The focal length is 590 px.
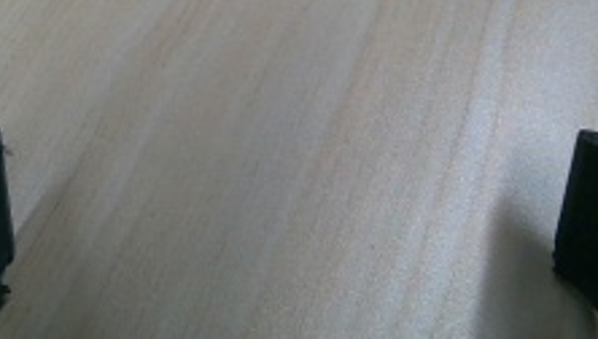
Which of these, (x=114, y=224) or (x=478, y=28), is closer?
(x=114, y=224)

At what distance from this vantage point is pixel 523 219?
113mm

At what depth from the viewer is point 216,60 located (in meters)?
0.117

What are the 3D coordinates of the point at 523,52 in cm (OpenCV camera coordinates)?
(4.7, -2.5, 12.6)

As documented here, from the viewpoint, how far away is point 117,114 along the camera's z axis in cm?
11.1

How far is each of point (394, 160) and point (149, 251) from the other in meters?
0.049

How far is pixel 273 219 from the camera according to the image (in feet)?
0.352

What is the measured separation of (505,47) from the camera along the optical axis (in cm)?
12.6

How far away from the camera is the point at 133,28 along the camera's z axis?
4.64 inches

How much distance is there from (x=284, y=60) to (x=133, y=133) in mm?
34

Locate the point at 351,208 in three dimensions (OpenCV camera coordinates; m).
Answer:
(0.009, 0.007, 0.110)

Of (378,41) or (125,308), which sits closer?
(125,308)

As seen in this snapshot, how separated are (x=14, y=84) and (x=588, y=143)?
10.1cm

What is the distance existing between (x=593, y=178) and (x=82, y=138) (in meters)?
0.085

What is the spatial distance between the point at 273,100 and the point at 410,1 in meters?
0.039

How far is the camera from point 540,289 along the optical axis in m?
0.109

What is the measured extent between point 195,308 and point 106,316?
0.015 meters

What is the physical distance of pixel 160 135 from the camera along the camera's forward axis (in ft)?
0.362

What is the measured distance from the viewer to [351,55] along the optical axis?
0.121 metres

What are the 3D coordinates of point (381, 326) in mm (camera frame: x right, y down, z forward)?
(13, 26, 103)
